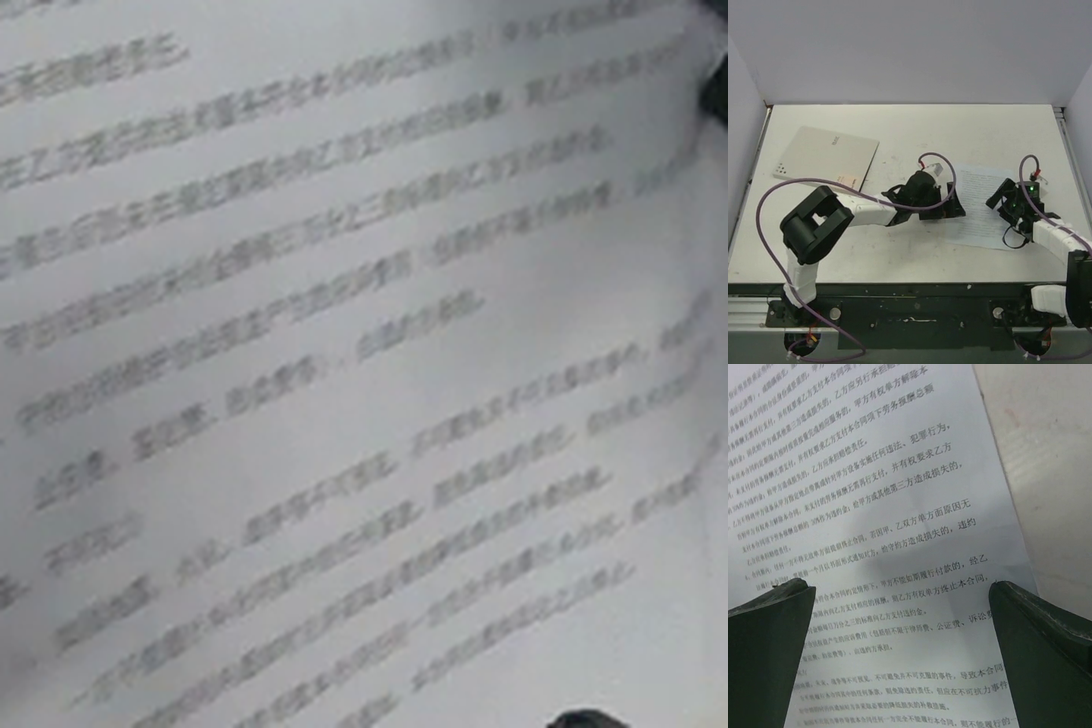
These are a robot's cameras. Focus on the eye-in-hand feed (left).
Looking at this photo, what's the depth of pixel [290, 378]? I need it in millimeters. I'd estimate 209 millimeters.
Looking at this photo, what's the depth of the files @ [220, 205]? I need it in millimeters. I'd estimate 196 millimeters.
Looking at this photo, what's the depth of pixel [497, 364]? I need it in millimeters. I'd estimate 244 millimeters.
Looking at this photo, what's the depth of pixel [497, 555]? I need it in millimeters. I'd estimate 250 millimeters.
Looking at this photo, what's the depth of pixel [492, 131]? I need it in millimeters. I'd estimate 235 millimeters.
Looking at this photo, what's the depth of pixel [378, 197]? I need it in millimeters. I'd estimate 219 millimeters.
